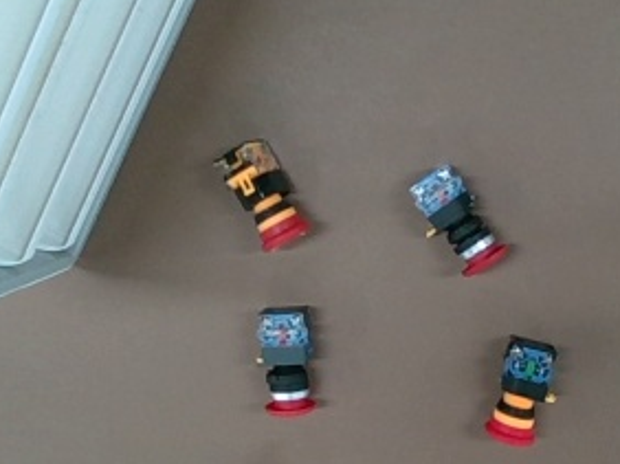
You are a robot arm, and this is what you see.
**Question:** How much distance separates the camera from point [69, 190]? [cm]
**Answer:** Approx. 59.6 centimeters

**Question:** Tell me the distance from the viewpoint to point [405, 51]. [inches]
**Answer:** Approx. 23.9 inches

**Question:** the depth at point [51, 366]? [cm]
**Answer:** Approx. 67.8 centimeters

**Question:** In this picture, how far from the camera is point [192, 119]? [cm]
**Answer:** Approx. 63.6 centimeters

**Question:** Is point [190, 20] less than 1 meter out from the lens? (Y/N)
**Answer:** Y

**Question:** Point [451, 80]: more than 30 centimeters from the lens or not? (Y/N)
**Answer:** Y

